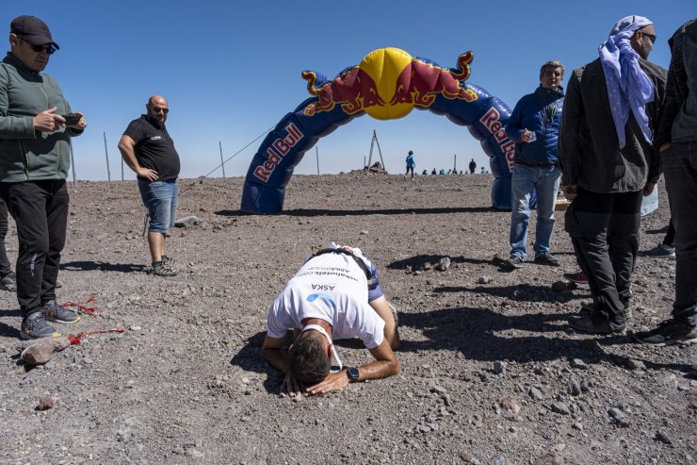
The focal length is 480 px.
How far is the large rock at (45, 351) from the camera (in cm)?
276.0
